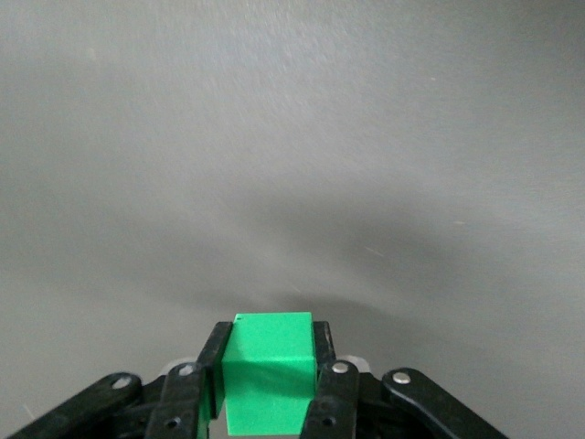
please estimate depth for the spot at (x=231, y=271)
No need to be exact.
roughly 9 inches
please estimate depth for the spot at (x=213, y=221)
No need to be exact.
roughly 8 inches
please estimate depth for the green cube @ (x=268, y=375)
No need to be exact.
roughly 5 inches
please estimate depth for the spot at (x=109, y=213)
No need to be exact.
roughly 9 inches
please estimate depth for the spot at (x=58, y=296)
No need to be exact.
roughly 9 inches
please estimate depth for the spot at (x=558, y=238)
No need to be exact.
roughly 8 inches
